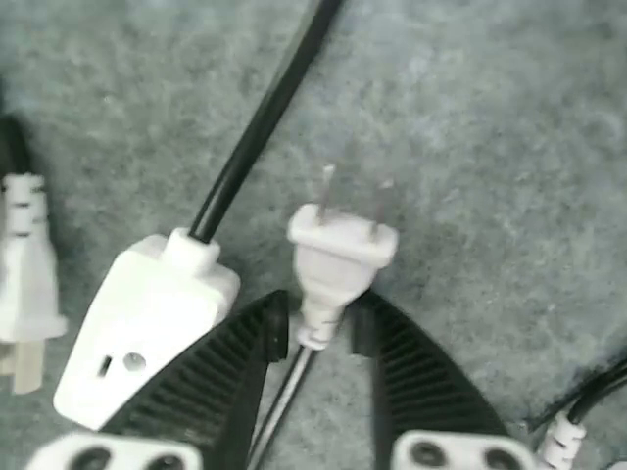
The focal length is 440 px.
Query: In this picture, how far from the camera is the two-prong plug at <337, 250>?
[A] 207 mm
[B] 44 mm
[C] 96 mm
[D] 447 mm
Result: [C] 96 mm
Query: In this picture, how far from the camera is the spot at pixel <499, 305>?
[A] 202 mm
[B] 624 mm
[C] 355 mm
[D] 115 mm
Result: [D] 115 mm
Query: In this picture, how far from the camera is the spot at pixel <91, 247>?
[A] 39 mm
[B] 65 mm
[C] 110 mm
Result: [C] 110 mm
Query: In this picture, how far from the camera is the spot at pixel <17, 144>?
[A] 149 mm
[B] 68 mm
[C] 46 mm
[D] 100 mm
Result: [D] 100 mm
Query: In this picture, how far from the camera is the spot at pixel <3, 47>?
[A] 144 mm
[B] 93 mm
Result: [B] 93 mm
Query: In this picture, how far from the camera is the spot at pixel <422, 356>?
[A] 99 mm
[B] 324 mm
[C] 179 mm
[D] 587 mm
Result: [A] 99 mm
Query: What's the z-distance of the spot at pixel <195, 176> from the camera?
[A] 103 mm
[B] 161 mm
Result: [A] 103 mm
